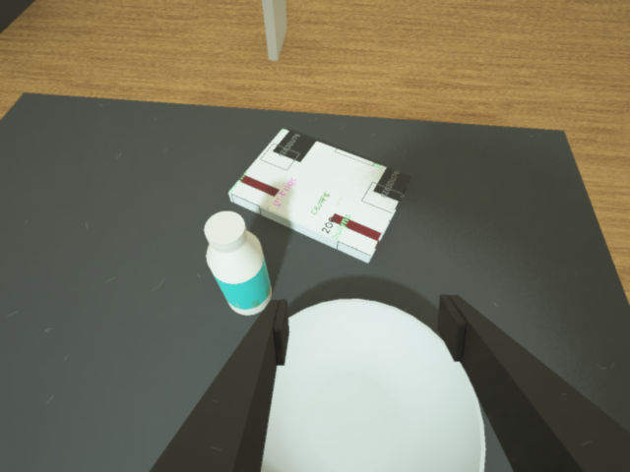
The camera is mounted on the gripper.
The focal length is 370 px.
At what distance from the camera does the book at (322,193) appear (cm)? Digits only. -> 42.9
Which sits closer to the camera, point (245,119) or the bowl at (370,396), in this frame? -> bowl at (370,396)
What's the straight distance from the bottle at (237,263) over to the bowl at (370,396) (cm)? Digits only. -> 16.6
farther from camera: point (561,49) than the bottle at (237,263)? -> yes
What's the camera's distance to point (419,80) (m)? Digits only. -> 1.732
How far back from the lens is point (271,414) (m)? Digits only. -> 0.304
